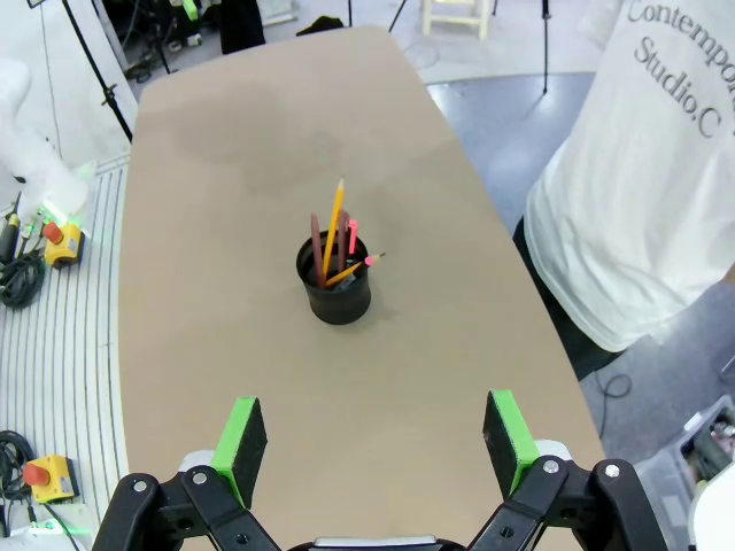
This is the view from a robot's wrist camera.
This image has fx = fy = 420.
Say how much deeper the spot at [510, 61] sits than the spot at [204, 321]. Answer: 179 cm.
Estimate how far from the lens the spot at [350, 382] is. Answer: 50 cm.
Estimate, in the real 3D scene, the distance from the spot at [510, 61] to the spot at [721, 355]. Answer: 213 cm.
